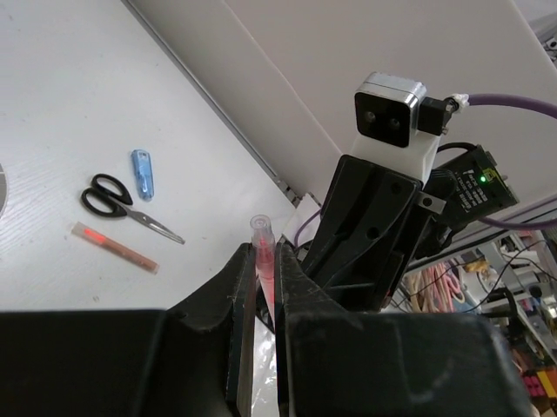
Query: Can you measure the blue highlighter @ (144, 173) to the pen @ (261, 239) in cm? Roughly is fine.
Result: 43cm.
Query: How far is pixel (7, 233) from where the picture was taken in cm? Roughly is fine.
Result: 37cm.
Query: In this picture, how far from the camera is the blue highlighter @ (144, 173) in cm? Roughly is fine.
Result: 52cm.
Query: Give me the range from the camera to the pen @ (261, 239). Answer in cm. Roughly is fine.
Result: 14cm.
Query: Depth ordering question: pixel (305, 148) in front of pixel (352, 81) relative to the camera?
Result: No.
